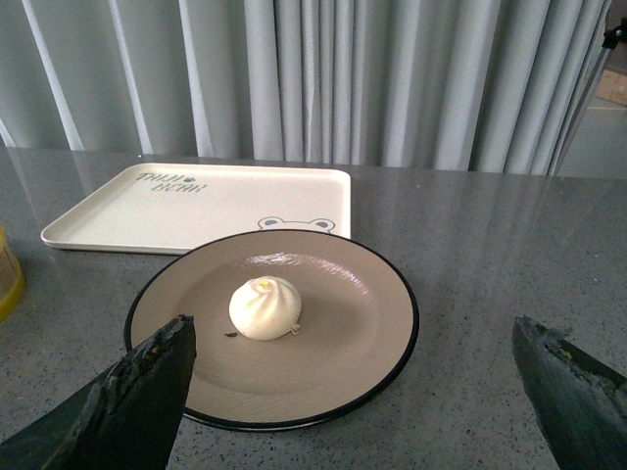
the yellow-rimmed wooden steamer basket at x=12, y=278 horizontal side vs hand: left
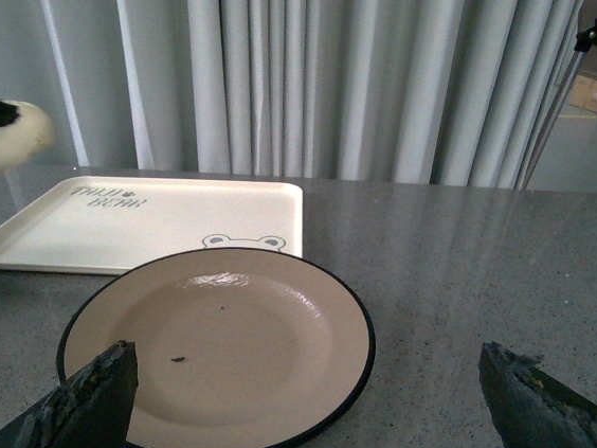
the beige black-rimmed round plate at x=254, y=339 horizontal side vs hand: left
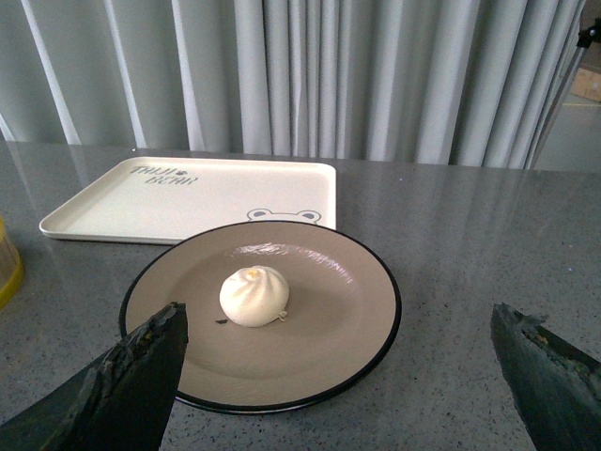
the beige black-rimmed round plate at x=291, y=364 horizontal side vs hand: left
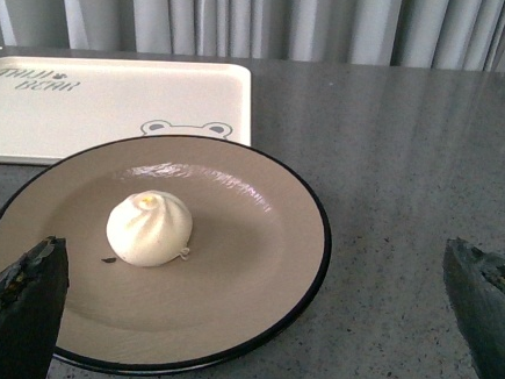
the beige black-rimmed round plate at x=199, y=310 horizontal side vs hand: left
